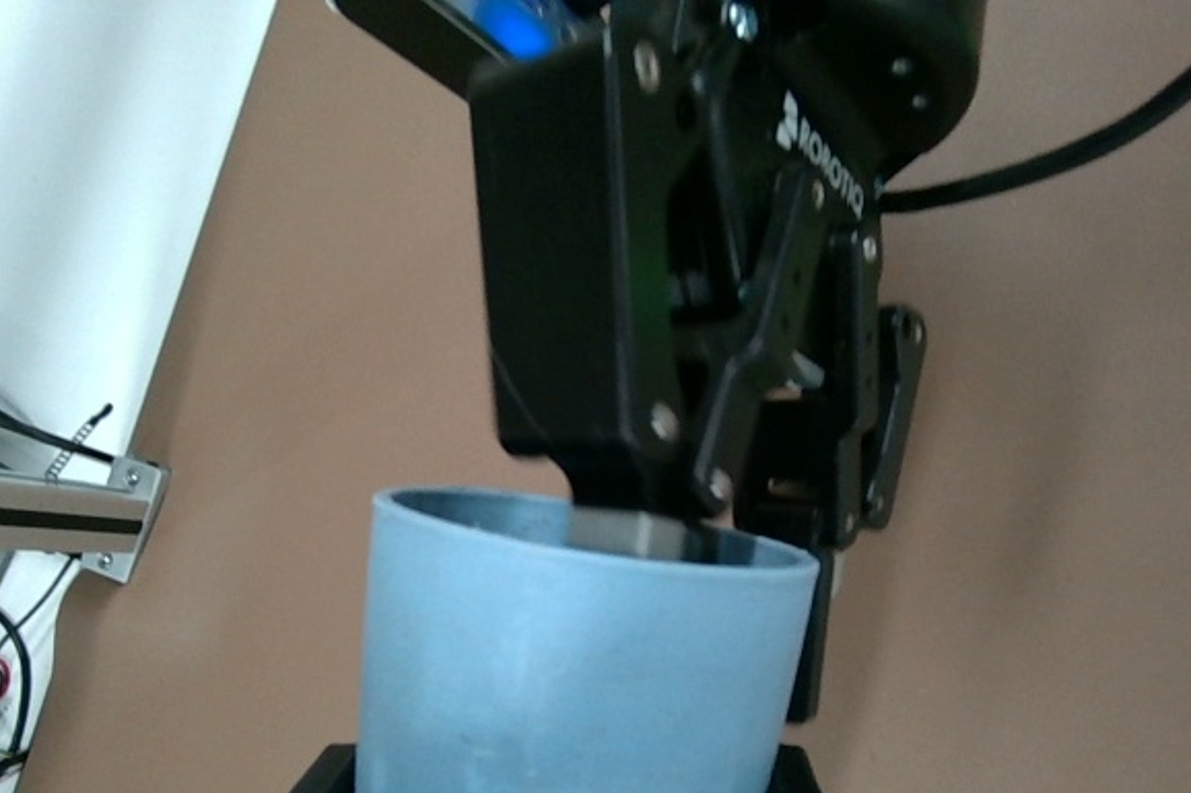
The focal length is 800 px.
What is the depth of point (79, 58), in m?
0.58
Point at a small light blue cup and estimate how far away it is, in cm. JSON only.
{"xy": [575, 705], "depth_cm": 10.7}
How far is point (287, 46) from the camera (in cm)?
53.6
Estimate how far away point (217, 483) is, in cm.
51.7
